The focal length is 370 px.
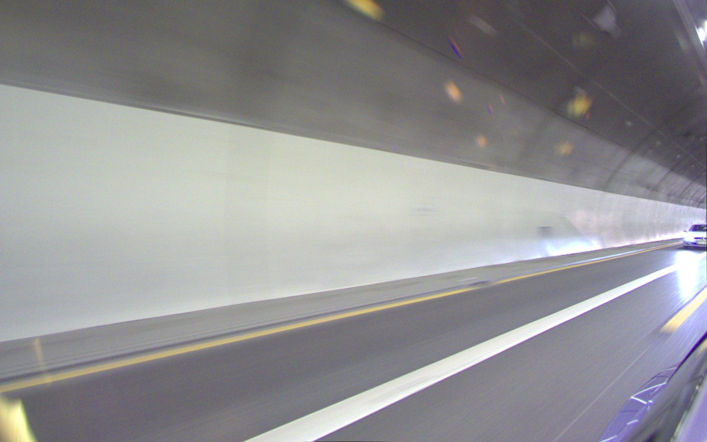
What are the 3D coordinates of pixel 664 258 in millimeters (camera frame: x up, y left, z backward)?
(-1617, -12900, -14945)

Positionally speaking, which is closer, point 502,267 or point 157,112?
point 157,112

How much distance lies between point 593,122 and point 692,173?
2280 cm

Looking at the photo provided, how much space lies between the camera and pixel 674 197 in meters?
30.4

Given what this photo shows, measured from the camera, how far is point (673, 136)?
19849 millimetres

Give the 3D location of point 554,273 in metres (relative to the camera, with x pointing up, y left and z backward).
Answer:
(-1.51, -5.71, -10.14)

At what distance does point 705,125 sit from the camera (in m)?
20.5

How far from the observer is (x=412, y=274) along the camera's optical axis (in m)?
9.22

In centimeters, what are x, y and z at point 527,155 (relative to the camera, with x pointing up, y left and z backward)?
(204, -626, -1278)

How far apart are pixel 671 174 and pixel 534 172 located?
65.4 ft

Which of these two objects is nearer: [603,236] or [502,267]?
[502,267]

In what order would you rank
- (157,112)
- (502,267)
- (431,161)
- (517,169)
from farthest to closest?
(517,169) > (502,267) > (431,161) > (157,112)

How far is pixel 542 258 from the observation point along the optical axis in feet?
44.5

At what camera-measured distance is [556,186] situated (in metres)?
15.2

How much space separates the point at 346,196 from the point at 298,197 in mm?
1270

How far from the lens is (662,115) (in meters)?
16.7

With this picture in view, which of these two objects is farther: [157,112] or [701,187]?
[701,187]

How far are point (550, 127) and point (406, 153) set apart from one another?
6.64 metres

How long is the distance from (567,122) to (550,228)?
14.5 ft

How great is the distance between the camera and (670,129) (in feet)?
61.5

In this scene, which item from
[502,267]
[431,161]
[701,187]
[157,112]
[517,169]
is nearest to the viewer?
[157,112]

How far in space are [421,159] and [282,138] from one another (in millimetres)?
4048

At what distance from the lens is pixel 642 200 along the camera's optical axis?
24369mm
